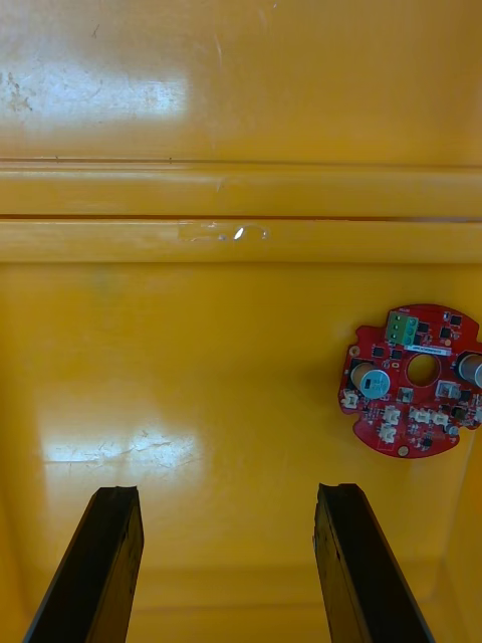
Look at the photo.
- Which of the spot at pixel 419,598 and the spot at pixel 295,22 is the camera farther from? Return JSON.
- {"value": "spot at pixel 419,598"}
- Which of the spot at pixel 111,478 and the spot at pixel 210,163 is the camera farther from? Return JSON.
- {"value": "spot at pixel 111,478"}
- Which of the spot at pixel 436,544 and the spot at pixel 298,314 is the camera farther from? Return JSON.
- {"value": "spot at pixel 436,544"}
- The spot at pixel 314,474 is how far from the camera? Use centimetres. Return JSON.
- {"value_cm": 25.3}
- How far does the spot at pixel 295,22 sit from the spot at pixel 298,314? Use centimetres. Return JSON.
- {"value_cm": 13.8}
